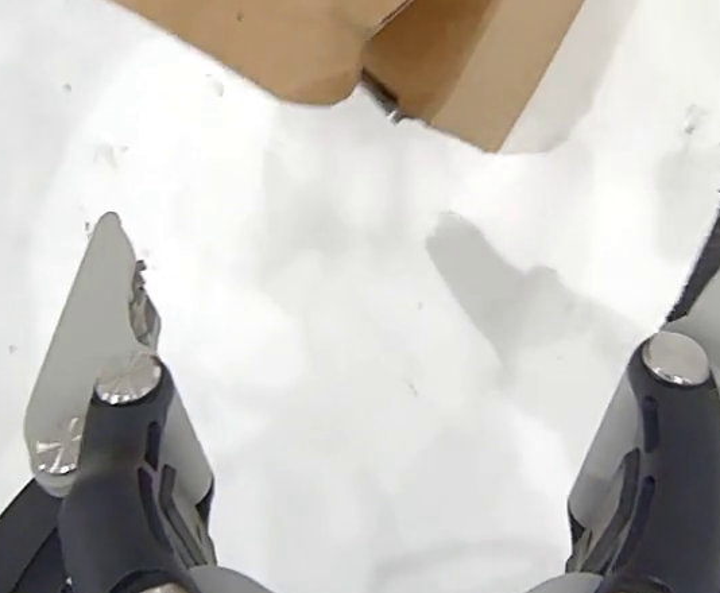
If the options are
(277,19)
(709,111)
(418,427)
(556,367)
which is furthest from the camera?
(418,427)

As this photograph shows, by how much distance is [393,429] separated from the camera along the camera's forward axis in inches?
9.77

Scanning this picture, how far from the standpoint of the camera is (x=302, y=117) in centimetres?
24.8

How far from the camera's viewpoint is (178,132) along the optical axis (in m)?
0.275

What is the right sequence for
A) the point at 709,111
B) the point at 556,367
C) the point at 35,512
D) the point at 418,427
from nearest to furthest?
the point at 35,512
the point at 709,111
the point at 556,367
the point at 418,427

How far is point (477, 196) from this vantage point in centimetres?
22.1

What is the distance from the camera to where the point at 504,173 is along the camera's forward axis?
215 millimetres

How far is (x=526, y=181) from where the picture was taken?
0.697ft

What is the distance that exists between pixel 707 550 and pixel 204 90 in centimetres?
25.0

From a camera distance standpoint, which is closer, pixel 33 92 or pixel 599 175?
pixel 599 175

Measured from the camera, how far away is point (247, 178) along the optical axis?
0.263 metres

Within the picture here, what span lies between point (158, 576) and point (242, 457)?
21.6cm

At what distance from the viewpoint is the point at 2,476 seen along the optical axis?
0.346 m

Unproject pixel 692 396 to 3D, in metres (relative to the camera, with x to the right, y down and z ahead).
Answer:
(0.040, 0.013, 0.078)

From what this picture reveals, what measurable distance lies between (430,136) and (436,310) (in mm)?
62

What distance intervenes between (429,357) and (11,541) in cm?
16.2

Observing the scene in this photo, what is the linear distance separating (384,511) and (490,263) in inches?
3.98

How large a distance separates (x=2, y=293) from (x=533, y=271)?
259 mm

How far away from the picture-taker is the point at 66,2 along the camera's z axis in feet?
0.968

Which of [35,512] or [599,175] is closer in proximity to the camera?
[35,512]

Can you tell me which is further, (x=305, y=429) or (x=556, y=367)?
(x=305, y=429)

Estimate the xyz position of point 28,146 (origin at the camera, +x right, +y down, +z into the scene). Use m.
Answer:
(-0.159, -0.072, 0.315)

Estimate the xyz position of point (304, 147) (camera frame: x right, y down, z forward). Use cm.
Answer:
(-2.4, -5.7, 24.9)
